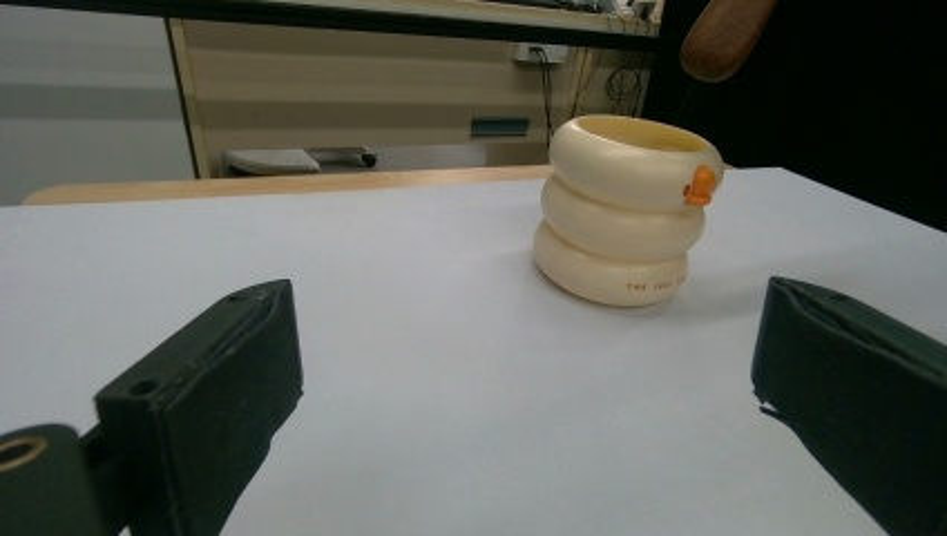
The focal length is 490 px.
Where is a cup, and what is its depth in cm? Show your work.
Position in the image: (628, 208)
Endpoints: (541, 197), (701, 225)
Size in the image = √((701 - 541)² + (225 - 197)²) = 162 px
Physical size ≈ 9.6 cm
Distance = focal length · physical size / size in the image = 490 · 9.6 / 162 = 29.0 cm
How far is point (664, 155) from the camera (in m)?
0.256
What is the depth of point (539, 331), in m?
0.274
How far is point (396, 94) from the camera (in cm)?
142.3
